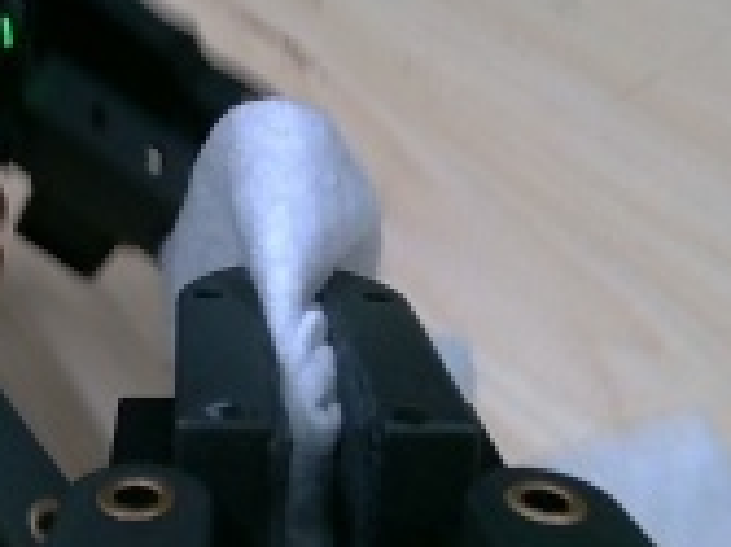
When you look at this photo, can you tell me which of the two, pixel (347, 273) or pixel (501, 343), is positioned farther away from the camera that took it?
=> pixel (501, 343)
Checking: how far is pixel (457, 41) from my camera right now (cm)?
=> 30
How far off is the white wipe at (282, 199) from whoever took this picture (cm)?
=> 12
is pixel (435, 54) closer than 55 cm to the camera
(yes/no)
=> Yes
Please tell me the depth of pixel (168, 107) as seen from the camera. Answer in cm.
=> 15
i need the depth for pixel (2, 85)
Answer in cm.
=> 13
Could you work out the distance between pixel (2, 85) and pixel (347, 273) (cm)?
=> 6
How far off is pixel (6, 150) from whoever took this picture (cm)?
=> 14
